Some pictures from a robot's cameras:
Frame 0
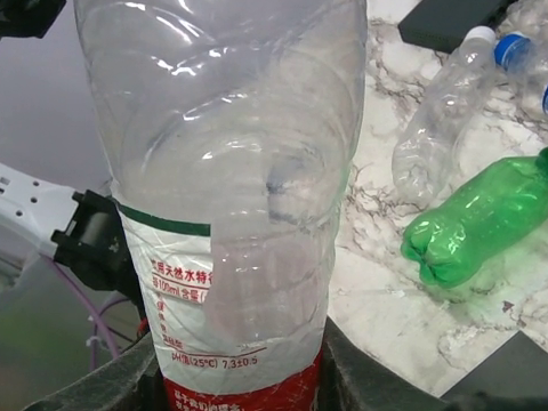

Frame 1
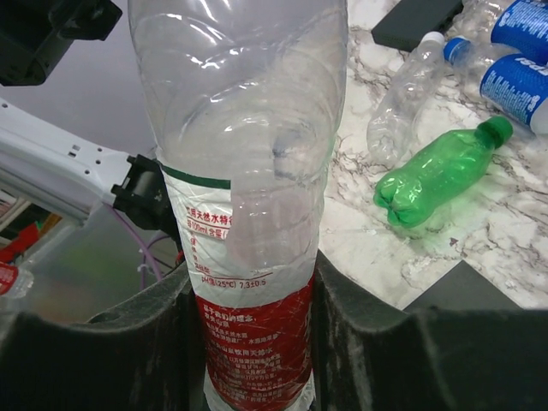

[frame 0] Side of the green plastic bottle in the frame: right.
